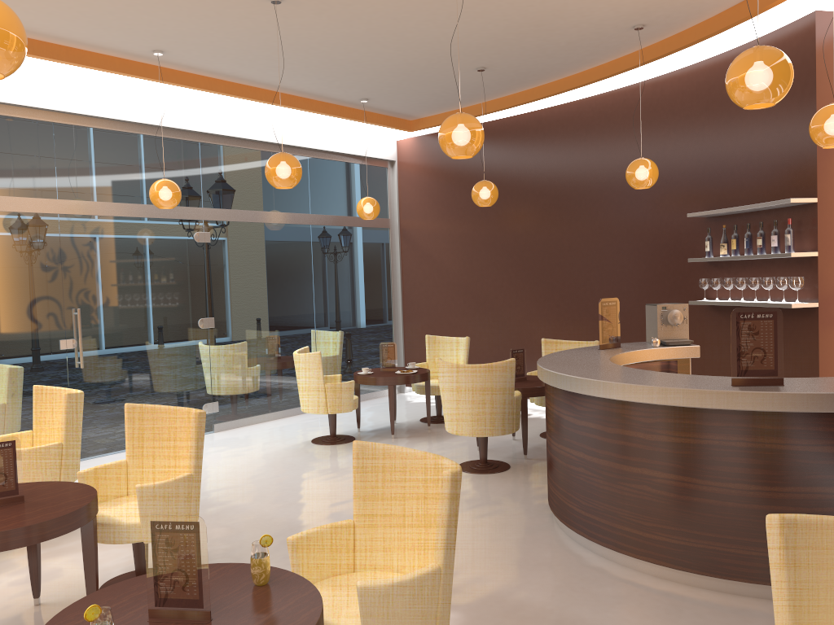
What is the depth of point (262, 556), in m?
2.498
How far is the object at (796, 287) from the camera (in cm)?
607.0
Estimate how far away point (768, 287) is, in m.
6.338
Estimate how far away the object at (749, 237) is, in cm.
661.8
